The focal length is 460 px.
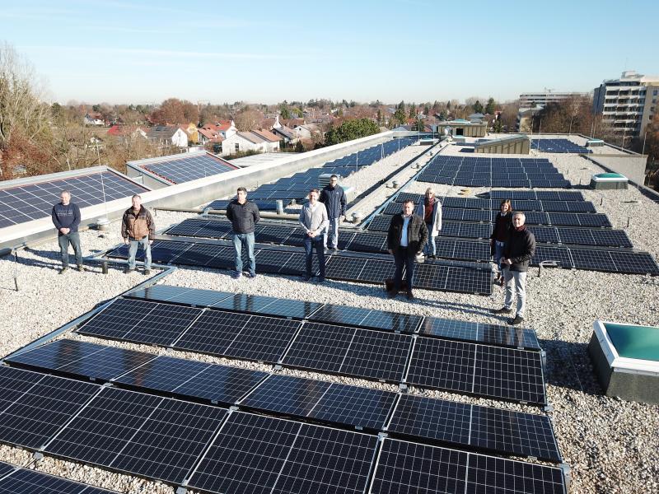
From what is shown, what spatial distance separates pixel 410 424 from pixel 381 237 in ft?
28.3

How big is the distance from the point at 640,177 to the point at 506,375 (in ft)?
115

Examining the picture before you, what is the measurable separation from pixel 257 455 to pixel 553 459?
134 inches

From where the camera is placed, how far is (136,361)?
7.33 meters

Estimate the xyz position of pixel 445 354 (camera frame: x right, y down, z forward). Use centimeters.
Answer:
(182, 169, 720)

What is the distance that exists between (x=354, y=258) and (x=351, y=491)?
7.54 m

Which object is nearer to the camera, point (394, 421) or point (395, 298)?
point (394, 421)

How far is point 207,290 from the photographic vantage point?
1026 cm

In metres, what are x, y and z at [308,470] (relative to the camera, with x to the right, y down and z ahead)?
(-0.24, 2.51, 5.12)

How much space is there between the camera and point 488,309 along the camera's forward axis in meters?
9.64

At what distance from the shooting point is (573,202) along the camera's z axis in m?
19.0

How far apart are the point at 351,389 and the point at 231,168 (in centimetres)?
2481

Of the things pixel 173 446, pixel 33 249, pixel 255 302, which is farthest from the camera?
pixel 33 249

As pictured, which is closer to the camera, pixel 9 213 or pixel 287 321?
pixel 287 321

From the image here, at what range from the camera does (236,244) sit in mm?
11320

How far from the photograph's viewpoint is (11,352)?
803cm

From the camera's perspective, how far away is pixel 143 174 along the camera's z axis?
2411 centimetres

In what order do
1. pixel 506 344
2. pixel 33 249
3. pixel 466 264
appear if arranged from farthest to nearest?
pixel 33 249 → pixel 466 264 → pixel 506 344

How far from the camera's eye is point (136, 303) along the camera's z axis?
917 cm

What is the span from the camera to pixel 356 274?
11266 millimetres

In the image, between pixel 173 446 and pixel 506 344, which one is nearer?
pixel 173 446

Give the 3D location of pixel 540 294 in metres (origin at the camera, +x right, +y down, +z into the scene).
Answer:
(4.85, 1.09, 10.48)

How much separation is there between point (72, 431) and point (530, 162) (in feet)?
105
